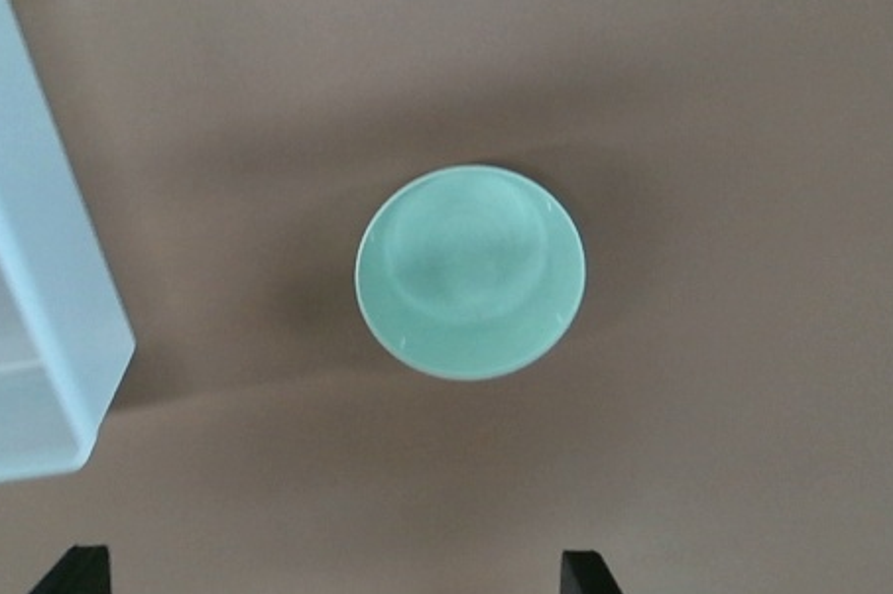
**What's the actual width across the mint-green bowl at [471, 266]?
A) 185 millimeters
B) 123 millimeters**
B

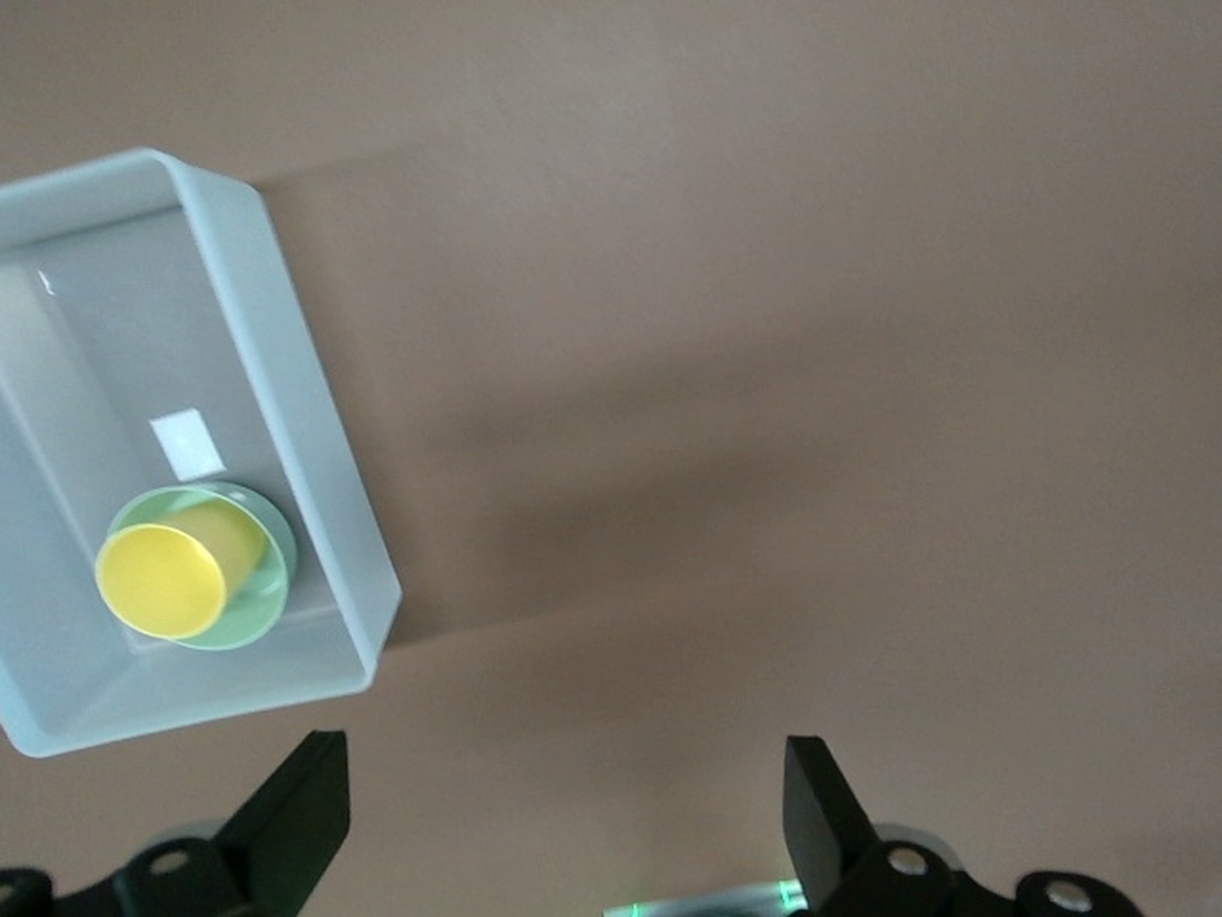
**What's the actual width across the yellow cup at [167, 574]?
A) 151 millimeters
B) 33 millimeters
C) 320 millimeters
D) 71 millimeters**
D

